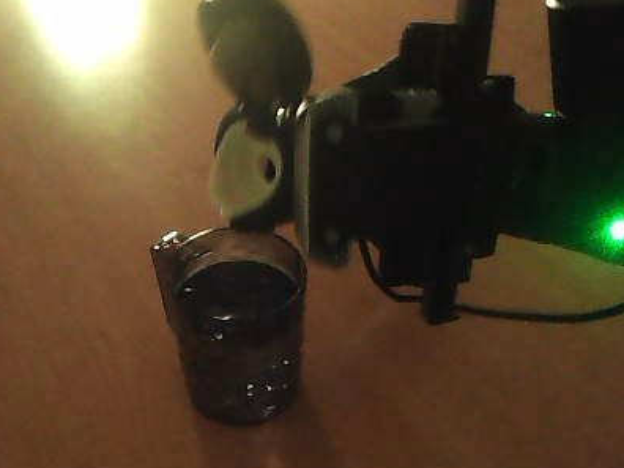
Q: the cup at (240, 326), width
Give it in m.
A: 0.075 meters.
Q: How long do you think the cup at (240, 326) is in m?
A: 0.120 meters.
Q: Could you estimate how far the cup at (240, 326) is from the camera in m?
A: 0.380 meters.
